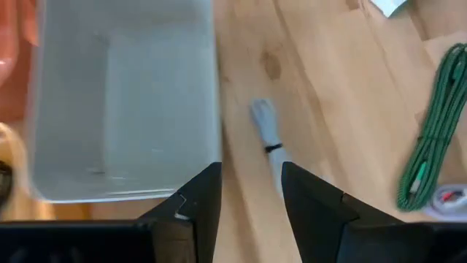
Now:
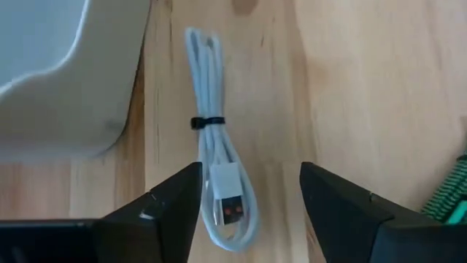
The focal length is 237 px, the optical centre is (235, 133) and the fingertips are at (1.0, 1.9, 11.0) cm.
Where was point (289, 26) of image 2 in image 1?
[304, 80]
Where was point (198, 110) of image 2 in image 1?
[266, 142]
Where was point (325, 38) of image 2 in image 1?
[326, 83]
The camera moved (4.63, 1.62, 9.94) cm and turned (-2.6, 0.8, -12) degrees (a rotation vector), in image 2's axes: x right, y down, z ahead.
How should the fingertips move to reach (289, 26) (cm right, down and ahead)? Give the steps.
In image 1: (304, 80)
Lens distortion: small
Without the rotation = (304, 80) rotated by (2.6, -0.8, 12) degrees = (312, 84)
Parallax in y = 84 - 26 = 58 px
Pixels from centre = 84 - 133 = -49 px
Depth = (focal length * move down - pixels from centre * move ahead) / parallax = (237 * 1.62 - (-49) * 9.94) / 58 = (383.94 - (-487.06)) / 58 = 871 / 58 = 15.0 cm
Right of the camera = (x - centre x) * depth / focal length = (289 - 235) * 15.0 / 237 = 3.4 cm
Down from the camera = (y - centre y) * depth / focal length = (26 - 133) * 15.0 / 237 = -6.8 cm
Offset = (right, down, depth) - fingertips = (3.4, -6.8, 15.0) - (1.0, 1.9, 11.0) = (2.4, -8.7, 4.0) cm
If I closed now, would that point be between the fingertips? no
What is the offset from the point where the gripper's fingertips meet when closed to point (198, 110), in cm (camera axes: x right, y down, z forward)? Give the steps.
In image 1: (266, 142)
Lens distortion: small
Without the rotation = (266, 142) rotated by (2.6, -0.8, 12) degrees = (261, 137)
Parallax in x = 261 - 198 = 63 px
Pixels from centre = 261 - 235 = 26 px
Depth = (focal length * move right - pixels from centre * move ahead) / parallax = (237 * 4.63 - 26 * 9.94) / 63 = (1097.31 - 258.44) / 63 = 838.87 / 63 = 13.3 cm
Right of the camera = (x - centre x) * depth / focal length = (198 - 235) * 13.3 / 237 = -2.1 cm
Down from the camera = (y - centre y) * depth / focal length = (110 - 133) * 13.3 / 237 = -1.3 cm
Offset = (right, down, depth) - fingertips = (-2.1, -1.3, 13.3) - (1.0, 1.9, 11.0) = (-3.1, -3.2, 2.3) cm
If I closed now, would that point be between the fingertips? no
